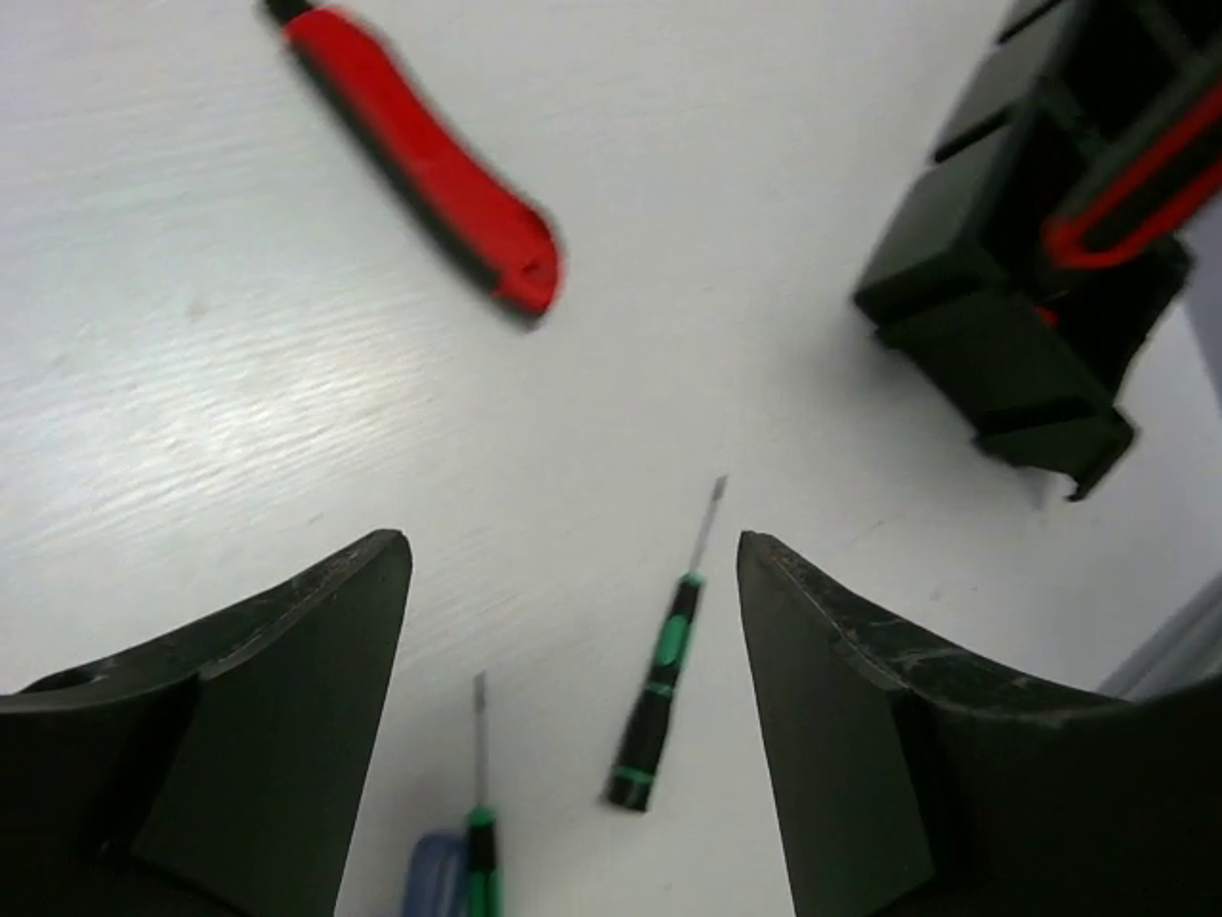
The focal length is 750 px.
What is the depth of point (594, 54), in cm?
34.7
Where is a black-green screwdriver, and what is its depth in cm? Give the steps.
Location: (634, 772)
Edges: (624, 806), (718, 477)
Size in pixels = sqrt((718 - 624)**2 + (806 - 477)**2) = 342 px
Real size ~ 14.5 cm
Depth = focal length * real size / size in pixels = 750 * 14.5 / 342 = 31.8 cm
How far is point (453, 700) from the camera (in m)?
0.28
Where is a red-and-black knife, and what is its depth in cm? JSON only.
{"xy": [493, 234], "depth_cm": 29.0}
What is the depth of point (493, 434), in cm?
30.2
